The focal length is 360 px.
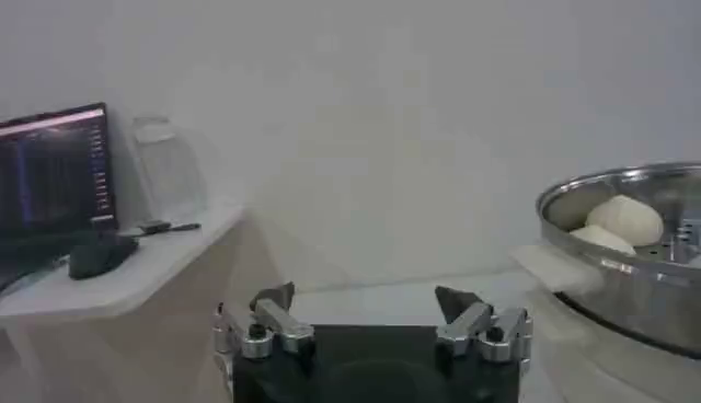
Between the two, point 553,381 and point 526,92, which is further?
point 526,92

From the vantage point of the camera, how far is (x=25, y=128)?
0.75 metres

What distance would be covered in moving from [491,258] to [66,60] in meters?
0.93

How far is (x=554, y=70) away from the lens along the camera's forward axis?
608 millimetres

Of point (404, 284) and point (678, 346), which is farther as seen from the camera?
point (404, 284)

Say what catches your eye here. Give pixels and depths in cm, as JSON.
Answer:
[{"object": "steamer", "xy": [629, 301], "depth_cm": 28.3}]

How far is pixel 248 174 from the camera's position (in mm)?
727

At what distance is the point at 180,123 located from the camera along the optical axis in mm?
716

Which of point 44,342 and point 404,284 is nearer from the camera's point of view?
point 404,284

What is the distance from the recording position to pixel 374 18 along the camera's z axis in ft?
2.04

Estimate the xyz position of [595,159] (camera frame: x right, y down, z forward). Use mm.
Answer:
(441, -77, 640)

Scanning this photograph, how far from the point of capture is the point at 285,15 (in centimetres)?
63.8

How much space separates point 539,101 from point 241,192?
58.3cm

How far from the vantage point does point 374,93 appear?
2.151 feet

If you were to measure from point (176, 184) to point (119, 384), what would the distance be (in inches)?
23.30

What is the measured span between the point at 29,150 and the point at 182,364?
0.58 meters

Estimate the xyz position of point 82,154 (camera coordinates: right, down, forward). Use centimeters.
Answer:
(-53.7, -9.6, 72.4)

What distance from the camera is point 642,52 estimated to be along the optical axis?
22.83 inches
